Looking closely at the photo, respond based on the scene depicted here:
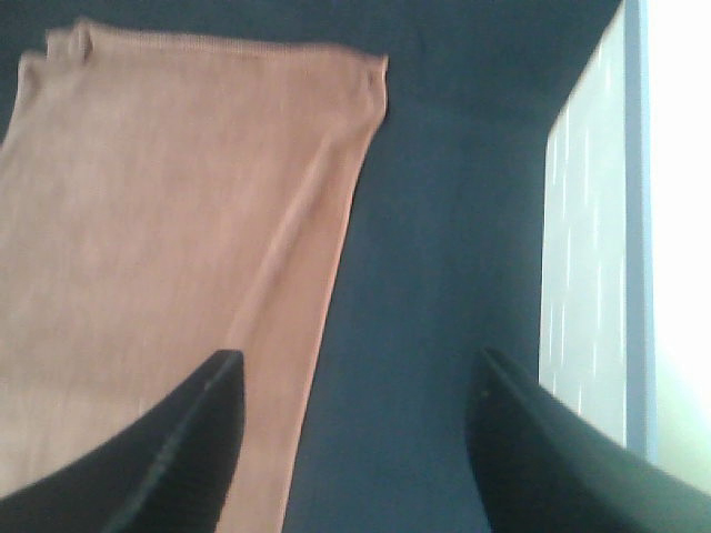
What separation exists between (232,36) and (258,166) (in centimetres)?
12.5

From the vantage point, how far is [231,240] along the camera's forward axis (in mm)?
459

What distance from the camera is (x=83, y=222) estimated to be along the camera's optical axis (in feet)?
1.523

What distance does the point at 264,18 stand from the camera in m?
0.501

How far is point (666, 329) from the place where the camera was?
421 millimetres

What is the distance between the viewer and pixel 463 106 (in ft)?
1.573

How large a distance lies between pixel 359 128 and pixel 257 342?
0.199 metres

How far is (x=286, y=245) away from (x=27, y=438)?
24.6cm

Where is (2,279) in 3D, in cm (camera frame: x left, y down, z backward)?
(28.7, 2.6, -45.6)

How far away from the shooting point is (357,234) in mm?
459

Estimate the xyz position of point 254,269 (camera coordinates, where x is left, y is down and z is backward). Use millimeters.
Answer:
(82, 18, -454)

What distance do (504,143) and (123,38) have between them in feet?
1.136

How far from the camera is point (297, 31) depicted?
49.7cm

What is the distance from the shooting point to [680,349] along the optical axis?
418mm

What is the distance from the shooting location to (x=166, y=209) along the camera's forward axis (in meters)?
0.465

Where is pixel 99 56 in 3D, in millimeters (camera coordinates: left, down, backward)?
(226, -169, -495)

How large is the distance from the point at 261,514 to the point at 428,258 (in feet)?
0.763

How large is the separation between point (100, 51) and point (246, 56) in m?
0.129
